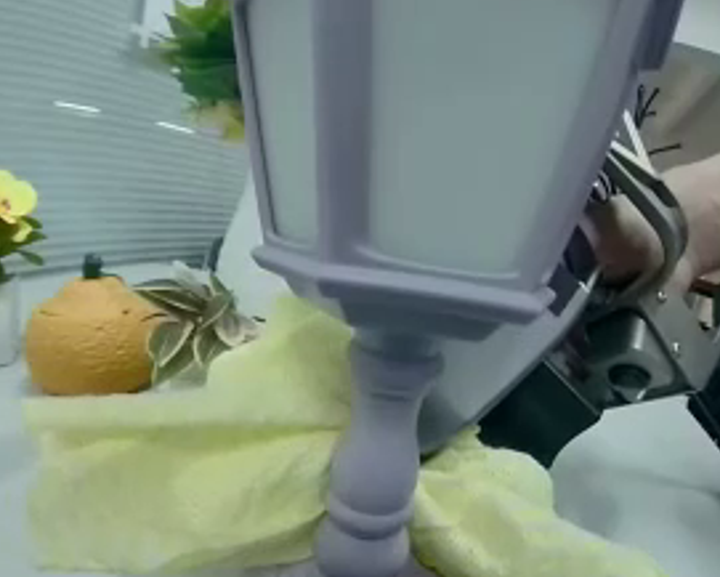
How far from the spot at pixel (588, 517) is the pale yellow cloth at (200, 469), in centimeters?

18.9 centimeters

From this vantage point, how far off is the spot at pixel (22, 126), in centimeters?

61.3 centimeters

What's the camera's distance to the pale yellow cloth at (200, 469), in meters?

0.085 meters

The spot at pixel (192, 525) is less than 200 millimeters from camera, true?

Yes

